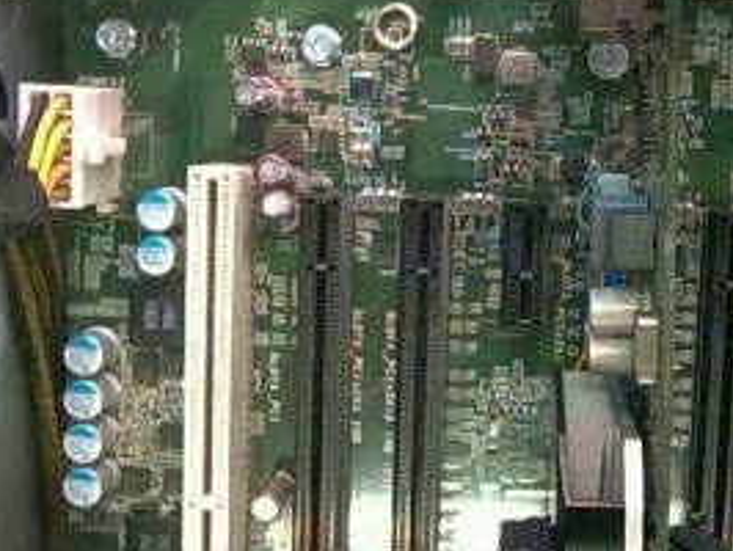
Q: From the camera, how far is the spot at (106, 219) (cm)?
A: 23.3 centimeters
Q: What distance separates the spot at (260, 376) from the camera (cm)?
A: 23.2 centimeters
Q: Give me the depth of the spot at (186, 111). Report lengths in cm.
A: 22.9 centimeters
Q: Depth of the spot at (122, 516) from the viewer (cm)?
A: 23.9 centimeters
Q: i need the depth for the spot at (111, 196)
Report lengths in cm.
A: 22.8 centimeters
